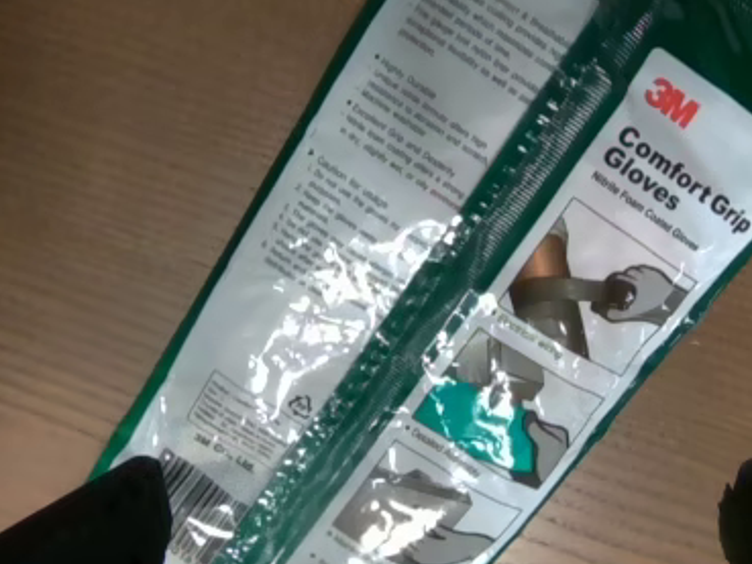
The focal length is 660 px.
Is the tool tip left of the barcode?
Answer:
no
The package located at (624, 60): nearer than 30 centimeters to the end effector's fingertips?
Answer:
yes
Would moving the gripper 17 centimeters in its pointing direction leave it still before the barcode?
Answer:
no
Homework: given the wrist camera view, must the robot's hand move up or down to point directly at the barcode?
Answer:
down
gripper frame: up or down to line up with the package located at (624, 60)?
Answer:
up
